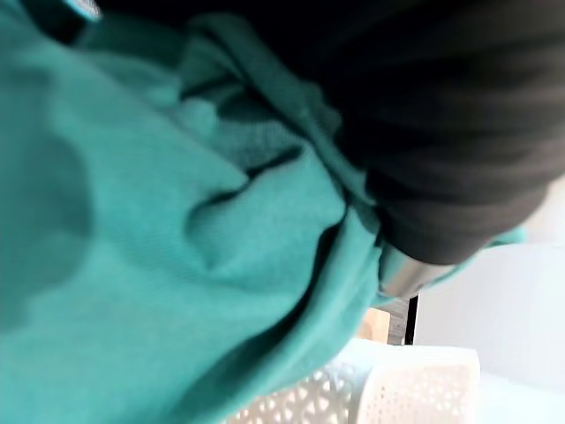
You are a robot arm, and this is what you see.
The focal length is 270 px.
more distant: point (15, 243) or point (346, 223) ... point (346, 223)
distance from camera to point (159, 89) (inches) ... 2.6
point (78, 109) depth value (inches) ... 2.2
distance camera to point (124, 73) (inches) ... 2.6
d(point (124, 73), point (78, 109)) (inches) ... 0.6
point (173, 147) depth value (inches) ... 2.4
